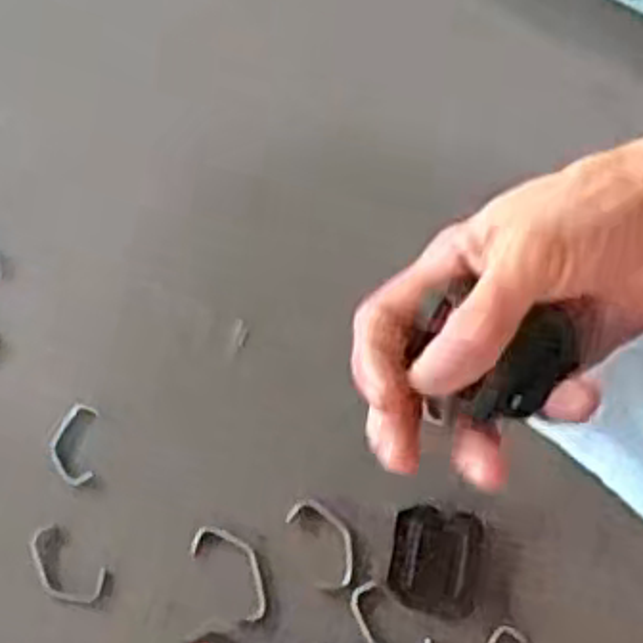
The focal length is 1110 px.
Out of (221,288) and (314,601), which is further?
(221,288)

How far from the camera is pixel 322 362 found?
1.533ft

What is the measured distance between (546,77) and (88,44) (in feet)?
0.711

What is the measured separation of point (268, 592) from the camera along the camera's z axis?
1.397 feet

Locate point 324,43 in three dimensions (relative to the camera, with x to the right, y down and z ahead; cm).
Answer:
(0.1, -13.2, 52.3)

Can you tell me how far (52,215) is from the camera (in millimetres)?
483

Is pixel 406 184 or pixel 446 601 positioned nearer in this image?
pixel 446 601

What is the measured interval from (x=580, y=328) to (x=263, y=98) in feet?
0.680

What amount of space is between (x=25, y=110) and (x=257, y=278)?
5.22 inches

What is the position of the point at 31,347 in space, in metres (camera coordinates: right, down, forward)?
(-0.119, 0.011, 0.456)

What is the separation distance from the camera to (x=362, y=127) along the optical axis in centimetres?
51.6

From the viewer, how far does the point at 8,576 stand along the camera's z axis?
42.1 cm

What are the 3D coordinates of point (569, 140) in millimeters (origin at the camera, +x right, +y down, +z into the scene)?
(115, -84, 519)

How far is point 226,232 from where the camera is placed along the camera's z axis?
492 mm

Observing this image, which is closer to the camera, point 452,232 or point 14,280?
point 452,232

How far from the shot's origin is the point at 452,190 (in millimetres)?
511

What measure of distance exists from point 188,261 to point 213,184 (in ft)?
0.130

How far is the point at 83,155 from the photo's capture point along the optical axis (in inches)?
19.58

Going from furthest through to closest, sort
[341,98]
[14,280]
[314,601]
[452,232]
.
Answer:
[341,98]
[14,280]
[314,601]
[452,232]

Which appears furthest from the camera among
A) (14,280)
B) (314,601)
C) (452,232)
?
(14,280)

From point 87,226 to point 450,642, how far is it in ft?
0.752

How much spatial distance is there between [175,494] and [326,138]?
0.591 ft

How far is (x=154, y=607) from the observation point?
1.383 ft
